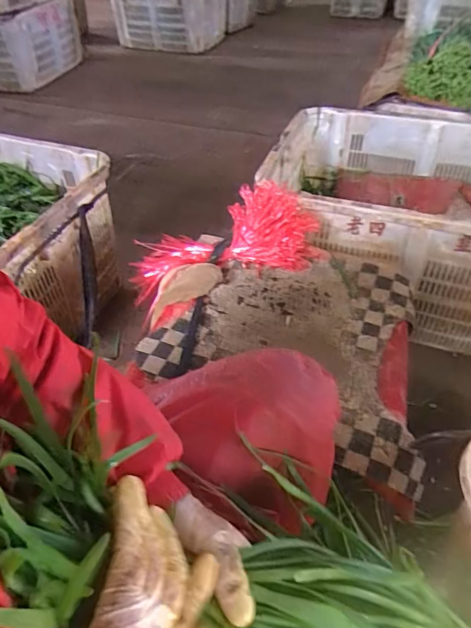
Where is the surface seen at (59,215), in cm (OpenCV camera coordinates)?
(-33.6, -18.8, 87.4)

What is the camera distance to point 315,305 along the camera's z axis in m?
0.795

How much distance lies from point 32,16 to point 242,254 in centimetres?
218.1

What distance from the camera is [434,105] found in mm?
1165

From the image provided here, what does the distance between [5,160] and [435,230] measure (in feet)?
3.305

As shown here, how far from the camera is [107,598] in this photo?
0.833 ft

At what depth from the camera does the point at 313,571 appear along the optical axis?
1.125 ft

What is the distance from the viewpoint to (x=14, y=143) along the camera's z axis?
1117 millimetres

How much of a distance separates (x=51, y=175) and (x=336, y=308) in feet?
2.541

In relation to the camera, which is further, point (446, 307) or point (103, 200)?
point (103, 200)

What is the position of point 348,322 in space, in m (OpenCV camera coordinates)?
(0.188, 0.013, 0.768)

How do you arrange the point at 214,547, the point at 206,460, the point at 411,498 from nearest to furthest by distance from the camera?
the point at 214,547 < the point at 206,460 < the point at 411,498

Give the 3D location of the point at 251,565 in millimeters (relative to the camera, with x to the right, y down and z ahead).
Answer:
(12, 188, 348)

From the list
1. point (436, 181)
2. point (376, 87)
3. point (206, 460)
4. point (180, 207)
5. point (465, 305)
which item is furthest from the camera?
point (180, 207)

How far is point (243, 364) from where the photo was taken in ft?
1.579

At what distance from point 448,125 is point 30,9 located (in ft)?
7.051

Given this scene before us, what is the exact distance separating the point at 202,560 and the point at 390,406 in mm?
403

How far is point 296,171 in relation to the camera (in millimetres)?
1186

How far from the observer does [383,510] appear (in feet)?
2.666

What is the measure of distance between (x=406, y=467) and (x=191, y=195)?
1189 millimetres

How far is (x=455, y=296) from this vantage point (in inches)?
36.71

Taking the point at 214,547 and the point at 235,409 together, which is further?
the point at 235,409

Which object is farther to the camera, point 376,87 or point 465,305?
point 376,87
